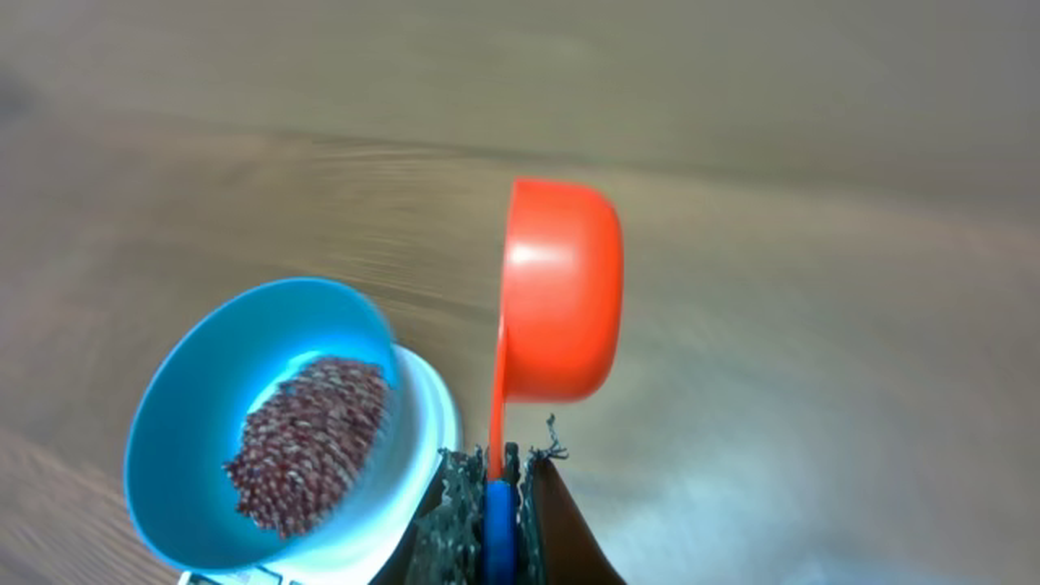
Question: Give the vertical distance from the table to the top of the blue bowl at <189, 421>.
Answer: Its top is 10.0 cm up.

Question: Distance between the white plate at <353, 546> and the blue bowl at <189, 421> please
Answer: Roughly 13.4 cm.

